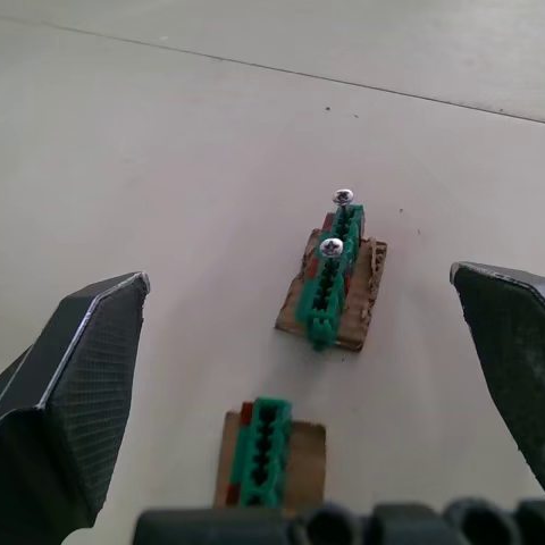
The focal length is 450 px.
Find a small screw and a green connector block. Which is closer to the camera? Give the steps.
Small screw: at (330, 249), depth ≈ 12.5 cm
Green connector block: at (262, 442), depth ≈ 10.2 cm
Comparison: 10.2 < 12.5
Answer: green connector block
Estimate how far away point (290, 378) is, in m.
0.120
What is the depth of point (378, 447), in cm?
10.4
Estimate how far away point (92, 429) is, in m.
0.069
